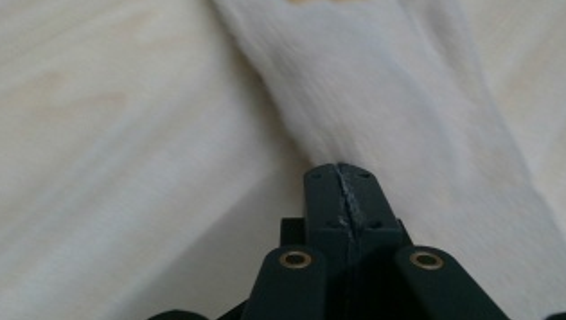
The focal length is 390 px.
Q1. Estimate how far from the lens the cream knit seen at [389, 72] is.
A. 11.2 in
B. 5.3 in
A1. B

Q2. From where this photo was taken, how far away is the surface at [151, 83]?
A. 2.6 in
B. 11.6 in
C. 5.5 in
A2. C

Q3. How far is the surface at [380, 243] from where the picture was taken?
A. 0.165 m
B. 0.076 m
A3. B

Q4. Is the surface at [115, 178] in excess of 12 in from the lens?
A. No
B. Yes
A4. A

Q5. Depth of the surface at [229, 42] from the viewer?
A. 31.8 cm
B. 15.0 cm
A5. B

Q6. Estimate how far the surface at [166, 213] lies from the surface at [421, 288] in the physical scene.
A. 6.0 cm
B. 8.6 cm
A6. B

